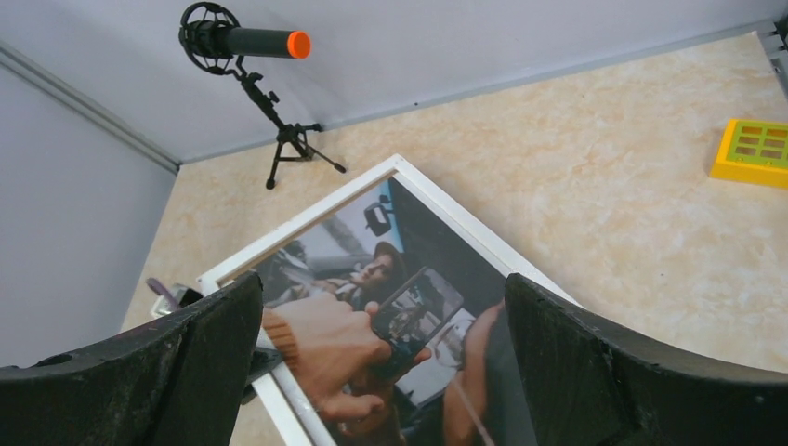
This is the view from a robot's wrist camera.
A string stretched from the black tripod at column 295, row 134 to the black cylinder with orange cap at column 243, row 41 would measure 20.7 cm.
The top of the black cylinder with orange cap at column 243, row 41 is 27.6 cm above the tabletop.
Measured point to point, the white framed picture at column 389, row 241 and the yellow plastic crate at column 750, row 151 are 42.7 cm apart.
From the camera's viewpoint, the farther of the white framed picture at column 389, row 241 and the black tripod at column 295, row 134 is the black tripod.
